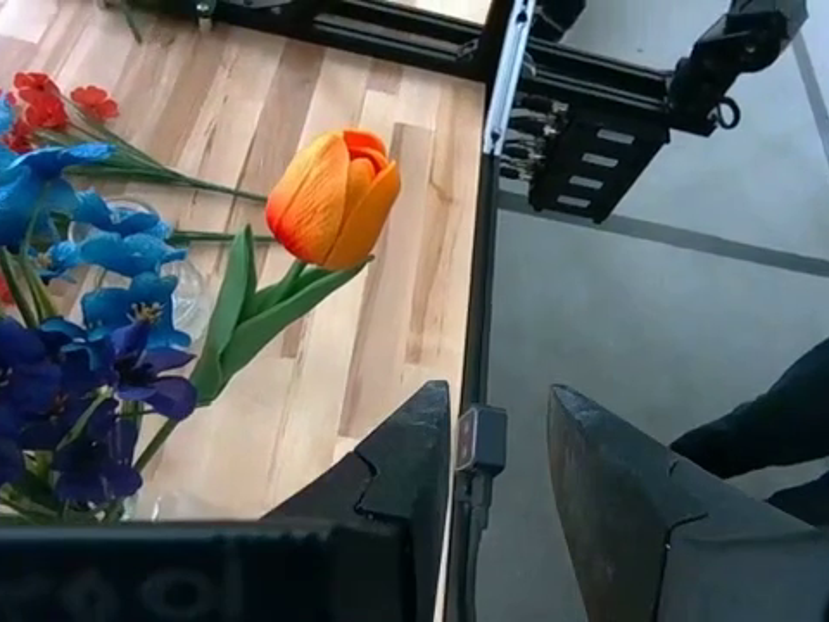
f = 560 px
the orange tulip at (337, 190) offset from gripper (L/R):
0.043 metres to the left
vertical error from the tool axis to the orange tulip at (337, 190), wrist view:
0.035 metres up
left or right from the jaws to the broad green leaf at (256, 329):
Left
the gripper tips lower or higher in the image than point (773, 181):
Lower
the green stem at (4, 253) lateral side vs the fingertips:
Left
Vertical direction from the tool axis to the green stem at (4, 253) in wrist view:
Up
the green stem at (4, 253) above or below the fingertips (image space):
Above
